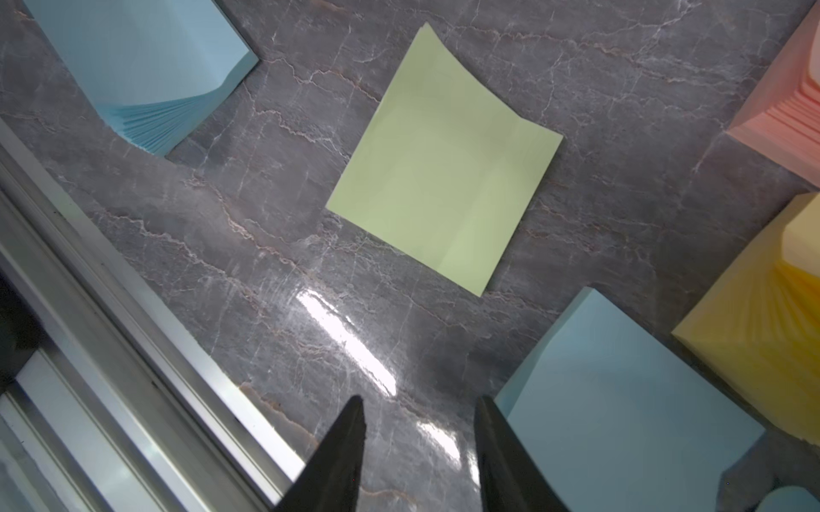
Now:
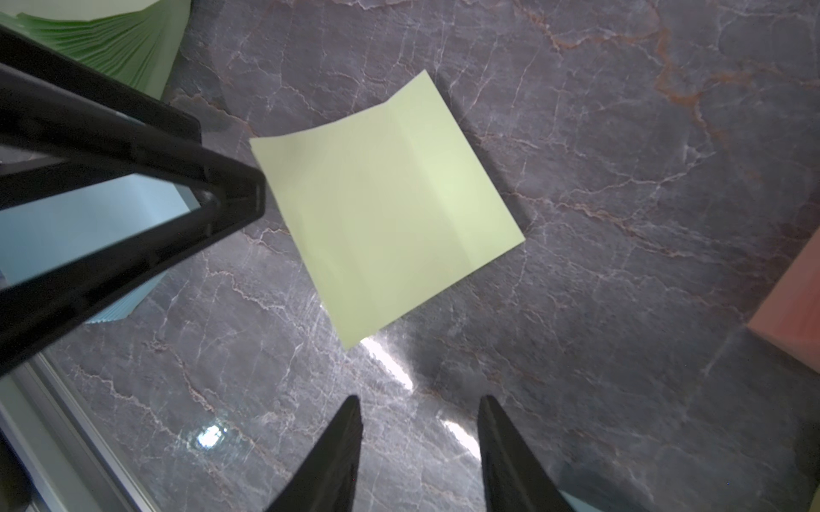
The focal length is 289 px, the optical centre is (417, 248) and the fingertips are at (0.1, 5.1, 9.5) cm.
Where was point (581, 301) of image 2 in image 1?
[598, 119]
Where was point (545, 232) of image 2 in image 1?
[569, 66]
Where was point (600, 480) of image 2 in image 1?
[613, 265]
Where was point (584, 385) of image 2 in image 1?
[600, 187]
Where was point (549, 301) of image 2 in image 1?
[572, 120]
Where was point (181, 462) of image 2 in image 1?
[215, 291]
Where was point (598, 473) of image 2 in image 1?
[611, 258]
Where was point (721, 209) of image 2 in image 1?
[706, 45]
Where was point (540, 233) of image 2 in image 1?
[565, 67]
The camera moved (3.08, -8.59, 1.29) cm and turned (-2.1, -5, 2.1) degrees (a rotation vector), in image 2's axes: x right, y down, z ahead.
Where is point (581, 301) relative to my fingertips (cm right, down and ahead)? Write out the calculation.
Match in image 1: (598, 119)
Lens distortion: small
With the camera's turn undone = (598, 119) rotated by (2.1, 5, -2.1) degrees = (634, 90)
Parallax in y = 90 - 301 = -211 px
Pixels from centre = 90 - 248 = -158 px
Depth = (focal length * move down - pixels from centre * move ahead) / parallax = (289 * (-8.59) - (-158) * 1.29) / (-211) = (-2482.51 - (-203.82)) / (-211) = -2278.69 / (-211) = 10.8 cm
Right of the camera: about 6.1 cm
Down from the camera: about 1.8 cm
Offset = (right, down, depth) - fingertips = (6.1, 1.8, 10.8) - (0.1, 5.1, 9.5) = (6.0, -3.3, 1.3) cm
Between the fingers? no
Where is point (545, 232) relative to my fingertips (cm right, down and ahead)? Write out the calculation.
Match in image 1: (569, 66)
Lens distortion: small
With the camera's turn undone = (569, 66) rotated by (2.1, 5, -2.1) degrees = (600, 34)
Parallax in y = 34 - 232 = -198 px
Pixels from centre = 34 - 248 = -214 px
Depth = (focal length * move down - pixels from centre * move ahead) / parallax = (289 * (-8.59) - (-214) * 1.29) / (-198) = (-2482.51 - (-276.06)) / (-198) = -2206.45 / (-198) = 11.1 cm
Right of the camera = (x - centre x) * depth / focal length = (545 - 417) * 11.1 / 289 = 4.9 cm
Down from the camera = (y - centre y) * depth / focal length = (232 - 248) * 11.1 / 289 = -0.6 cm
Offset = (right, down, depth) - fingertips = (4.9, -0.6, 11.1) - (0.1, 5.1, 9.5) = (4.8, -5.7, 1.6) cm
Between the fingers? no
